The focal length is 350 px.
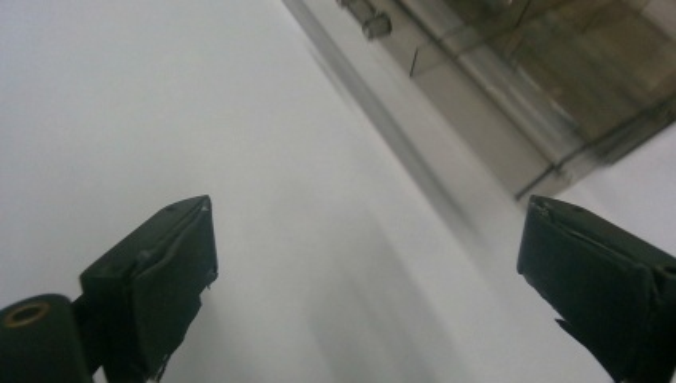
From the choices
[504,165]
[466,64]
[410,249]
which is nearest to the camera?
[410,249]

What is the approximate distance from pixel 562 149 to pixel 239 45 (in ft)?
0.626

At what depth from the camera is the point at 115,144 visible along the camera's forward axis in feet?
0.539

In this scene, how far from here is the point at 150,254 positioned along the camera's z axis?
0.210 feet

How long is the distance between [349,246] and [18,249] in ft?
0.446

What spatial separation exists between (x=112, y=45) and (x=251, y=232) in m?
0.136

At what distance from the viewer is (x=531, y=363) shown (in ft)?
0.463

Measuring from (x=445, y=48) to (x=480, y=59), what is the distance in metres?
0.023

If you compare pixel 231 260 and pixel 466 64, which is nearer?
pixel 231 260

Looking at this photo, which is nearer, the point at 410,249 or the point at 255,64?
the point at 410,249

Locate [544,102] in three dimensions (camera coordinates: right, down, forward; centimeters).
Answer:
(12.3, -5.2, 20.4)

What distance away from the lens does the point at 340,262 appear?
151 mm

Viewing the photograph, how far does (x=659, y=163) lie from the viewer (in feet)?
0.631

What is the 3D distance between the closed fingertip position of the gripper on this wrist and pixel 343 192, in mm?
54

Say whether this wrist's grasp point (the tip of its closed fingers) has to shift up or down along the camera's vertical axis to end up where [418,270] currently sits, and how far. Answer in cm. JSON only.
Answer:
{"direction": "down", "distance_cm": 2.8}

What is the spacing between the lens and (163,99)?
0.585 feet

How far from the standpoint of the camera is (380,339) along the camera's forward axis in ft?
0.457

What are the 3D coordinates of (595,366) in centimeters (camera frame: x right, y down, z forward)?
(10.8, 7.3, 14.3)

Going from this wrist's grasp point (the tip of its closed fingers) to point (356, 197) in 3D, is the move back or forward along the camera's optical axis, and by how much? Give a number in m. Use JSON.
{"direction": "forward", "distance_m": 0.053}

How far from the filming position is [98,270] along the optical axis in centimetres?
5.9

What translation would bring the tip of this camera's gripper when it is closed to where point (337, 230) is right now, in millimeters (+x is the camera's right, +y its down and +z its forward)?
(-9, 11, 45)

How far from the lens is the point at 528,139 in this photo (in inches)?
7.52

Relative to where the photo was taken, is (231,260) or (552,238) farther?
(231,260)

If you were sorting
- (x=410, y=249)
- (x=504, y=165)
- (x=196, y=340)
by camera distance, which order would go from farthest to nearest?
(x=504, y=165) → (x=410, y=249) → (x=196, y=340)

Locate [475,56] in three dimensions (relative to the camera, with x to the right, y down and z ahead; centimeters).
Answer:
(8.7, -8.4, 21.6)

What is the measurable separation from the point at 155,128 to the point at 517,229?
0.183 metres

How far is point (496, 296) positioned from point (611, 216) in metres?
0.080
